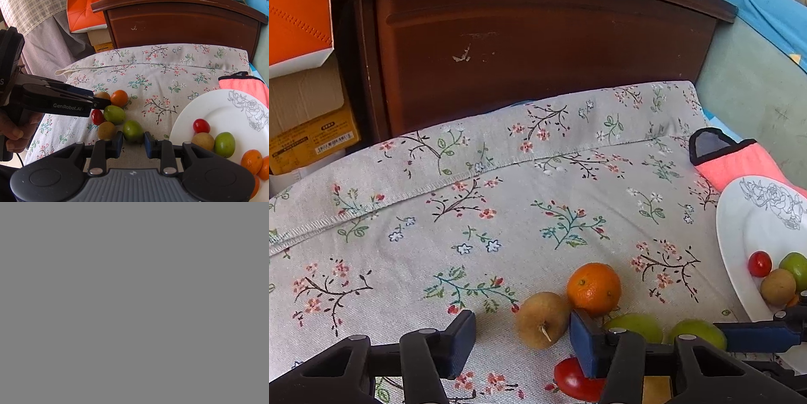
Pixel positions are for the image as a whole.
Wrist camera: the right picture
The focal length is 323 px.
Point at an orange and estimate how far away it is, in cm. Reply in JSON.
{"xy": [594, 289], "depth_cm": 16.3}
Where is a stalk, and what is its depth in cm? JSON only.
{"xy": [544, 332], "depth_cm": 15.1}
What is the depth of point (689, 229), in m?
0.23
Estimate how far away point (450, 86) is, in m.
0.24
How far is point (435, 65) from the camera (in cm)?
22.0
